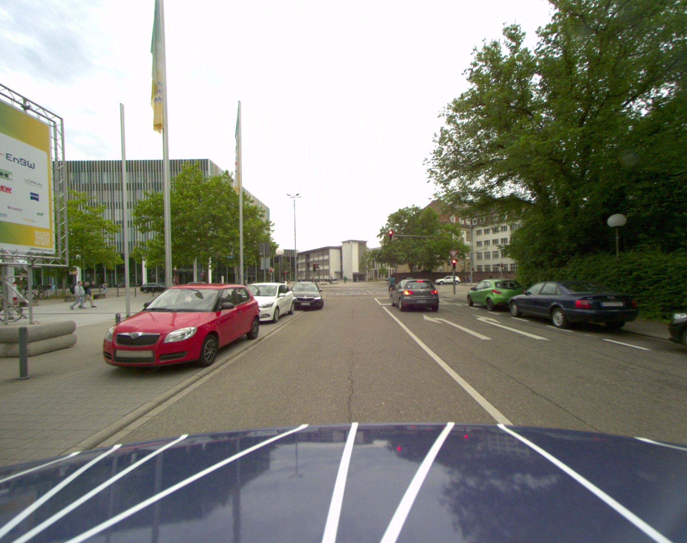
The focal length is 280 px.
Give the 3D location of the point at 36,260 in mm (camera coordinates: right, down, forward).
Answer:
(-7346, -246, 7158)

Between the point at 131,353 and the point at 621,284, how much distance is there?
1429 centimetres

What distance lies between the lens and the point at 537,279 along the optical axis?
14.8m

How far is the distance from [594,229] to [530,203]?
3911mm

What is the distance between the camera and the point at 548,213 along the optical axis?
620 inches

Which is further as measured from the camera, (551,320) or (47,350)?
(551,320)

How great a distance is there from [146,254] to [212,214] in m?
5.81

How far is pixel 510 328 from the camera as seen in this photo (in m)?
8.88

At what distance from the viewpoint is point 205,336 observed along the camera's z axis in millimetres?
5208

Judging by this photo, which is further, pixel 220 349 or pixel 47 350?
pixel 47 350

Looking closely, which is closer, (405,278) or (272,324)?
(272,324)

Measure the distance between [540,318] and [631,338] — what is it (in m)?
2.17

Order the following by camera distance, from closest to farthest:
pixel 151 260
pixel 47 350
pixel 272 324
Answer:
1. pixel 47 350
2. pixel 272 324
3. pixel 151 260

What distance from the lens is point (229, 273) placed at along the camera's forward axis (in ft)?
251

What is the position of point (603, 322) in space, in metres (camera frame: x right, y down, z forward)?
(6.79, 1.32, 7.06)

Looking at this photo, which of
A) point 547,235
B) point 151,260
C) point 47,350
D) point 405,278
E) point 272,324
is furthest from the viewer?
point 405,278

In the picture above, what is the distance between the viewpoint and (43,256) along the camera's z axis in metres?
6.74

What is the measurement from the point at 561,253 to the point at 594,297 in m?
6.00

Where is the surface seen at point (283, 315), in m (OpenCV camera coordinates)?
(-2.44, 1.80, 11.61)

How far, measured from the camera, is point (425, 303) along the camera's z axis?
12.1m

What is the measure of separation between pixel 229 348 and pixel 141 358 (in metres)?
1.92

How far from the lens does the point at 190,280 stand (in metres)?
72.0

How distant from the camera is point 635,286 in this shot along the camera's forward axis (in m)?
9.36
